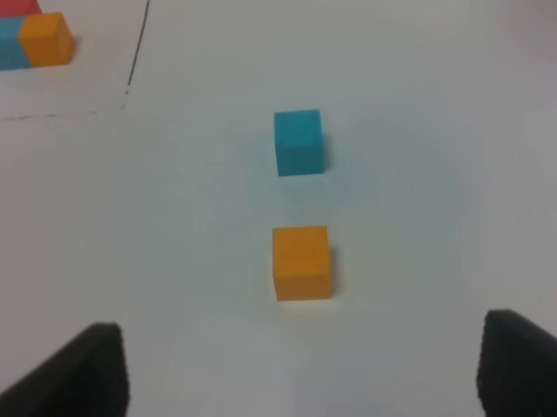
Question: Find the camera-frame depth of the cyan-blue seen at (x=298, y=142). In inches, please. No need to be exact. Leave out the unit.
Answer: 17

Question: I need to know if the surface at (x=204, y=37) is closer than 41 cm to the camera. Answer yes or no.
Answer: No.

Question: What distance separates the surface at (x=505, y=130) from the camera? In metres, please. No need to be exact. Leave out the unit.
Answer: 0.48

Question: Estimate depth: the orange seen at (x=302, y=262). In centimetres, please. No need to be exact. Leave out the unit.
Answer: 36

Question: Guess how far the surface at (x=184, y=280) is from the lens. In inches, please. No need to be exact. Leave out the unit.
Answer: 16

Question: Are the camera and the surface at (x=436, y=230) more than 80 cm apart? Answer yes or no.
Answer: No.

